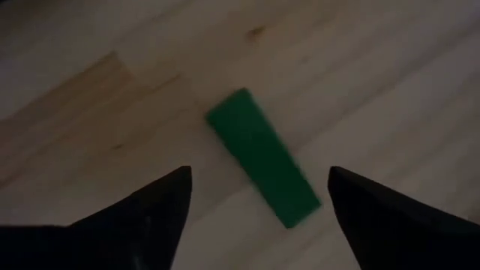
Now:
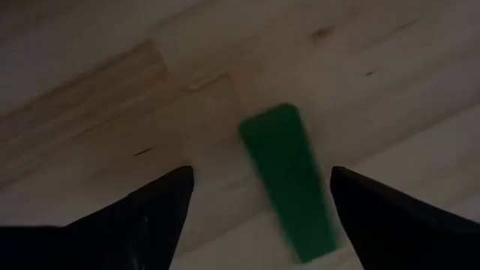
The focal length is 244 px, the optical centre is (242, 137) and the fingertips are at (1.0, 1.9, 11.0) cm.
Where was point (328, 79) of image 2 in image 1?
[270, 68]
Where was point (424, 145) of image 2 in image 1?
[375, 115]
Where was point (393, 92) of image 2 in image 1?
[331, 73]
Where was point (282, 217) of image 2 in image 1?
[262, 189]
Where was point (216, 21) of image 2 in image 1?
[166, 31]
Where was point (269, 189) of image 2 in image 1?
[241, 165]
